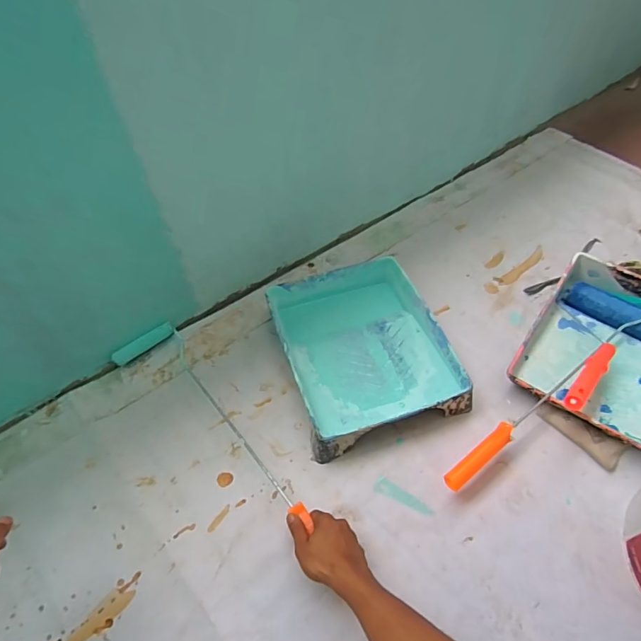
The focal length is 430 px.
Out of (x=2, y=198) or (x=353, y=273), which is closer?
(x=2, y=198)

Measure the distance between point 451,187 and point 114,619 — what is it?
42.58 inches

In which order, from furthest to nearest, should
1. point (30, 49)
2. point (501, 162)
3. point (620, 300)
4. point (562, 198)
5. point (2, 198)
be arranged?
point (501, 162)
point (562, 198)
point (620, 300)
point (2, 198)
point (30, 49)

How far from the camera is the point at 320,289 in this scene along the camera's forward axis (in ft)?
2.82

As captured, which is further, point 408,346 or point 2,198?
point 408,346

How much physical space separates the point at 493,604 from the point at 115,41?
0.84 metres

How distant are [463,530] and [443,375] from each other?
0.25 metres

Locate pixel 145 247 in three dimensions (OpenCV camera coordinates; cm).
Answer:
(-26.5, -10.8, 71.2)

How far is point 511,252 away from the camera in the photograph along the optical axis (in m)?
0.94

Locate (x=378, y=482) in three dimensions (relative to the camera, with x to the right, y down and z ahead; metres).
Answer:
(0.093, 0.254, 0.643)

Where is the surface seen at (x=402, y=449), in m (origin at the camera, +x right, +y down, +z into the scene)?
(0.137, 0.213, 0.674)

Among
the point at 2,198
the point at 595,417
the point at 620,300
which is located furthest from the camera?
the point at 620,300

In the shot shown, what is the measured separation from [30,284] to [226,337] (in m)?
0.31

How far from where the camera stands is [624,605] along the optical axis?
50.0 centimetres

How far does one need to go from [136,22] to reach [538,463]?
81.3 cm

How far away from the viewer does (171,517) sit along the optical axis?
629mm

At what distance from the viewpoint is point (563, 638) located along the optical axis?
1.592ft

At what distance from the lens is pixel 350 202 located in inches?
37.55

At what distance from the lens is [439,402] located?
65.8cm

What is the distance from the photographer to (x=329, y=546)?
0.52 metres

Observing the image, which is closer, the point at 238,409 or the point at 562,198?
the point at 238,409

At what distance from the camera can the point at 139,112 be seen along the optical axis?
24.20 inches

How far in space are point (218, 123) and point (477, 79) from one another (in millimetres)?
595
